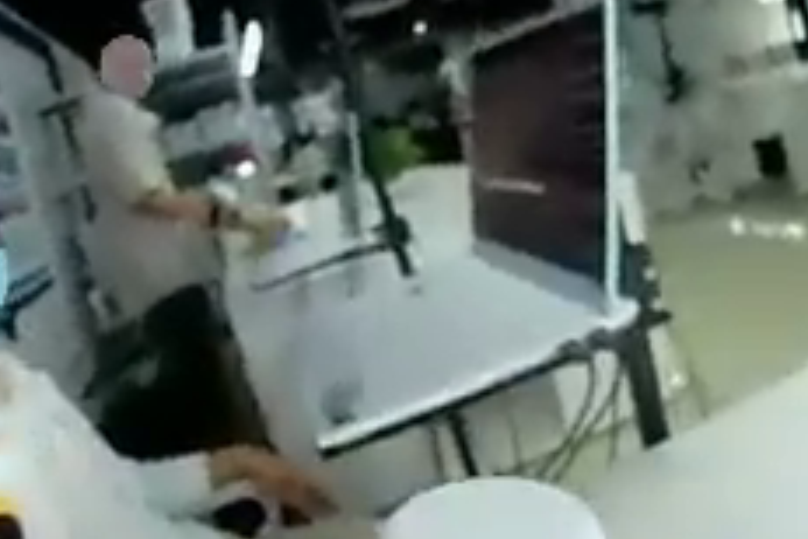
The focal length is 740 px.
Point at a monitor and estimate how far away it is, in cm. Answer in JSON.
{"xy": [543, 85], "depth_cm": 64.3}
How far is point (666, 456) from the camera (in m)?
0.61
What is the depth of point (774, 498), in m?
0.50
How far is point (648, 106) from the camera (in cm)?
503.4
